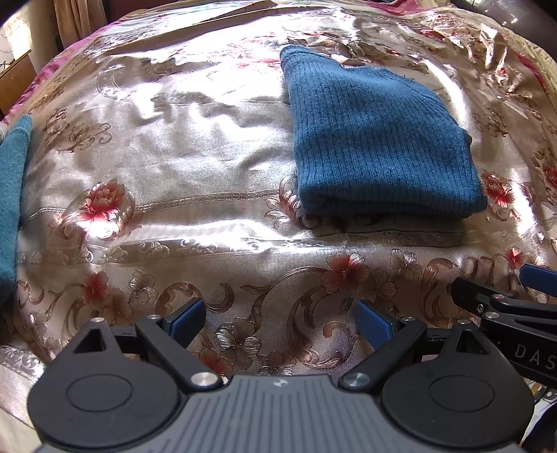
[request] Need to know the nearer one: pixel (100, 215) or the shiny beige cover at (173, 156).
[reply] Pixel (100, 215).
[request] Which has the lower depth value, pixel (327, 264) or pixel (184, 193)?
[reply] Pixel (327, 264).
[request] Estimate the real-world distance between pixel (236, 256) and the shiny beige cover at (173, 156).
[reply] 13.5 cm.
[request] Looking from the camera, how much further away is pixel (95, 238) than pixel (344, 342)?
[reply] 3.0 cm.
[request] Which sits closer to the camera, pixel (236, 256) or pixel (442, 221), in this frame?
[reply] Pixel (236, 256).
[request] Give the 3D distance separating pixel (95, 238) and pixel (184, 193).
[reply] 8.6 cm.
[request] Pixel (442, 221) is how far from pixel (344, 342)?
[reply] 13.5 cm.
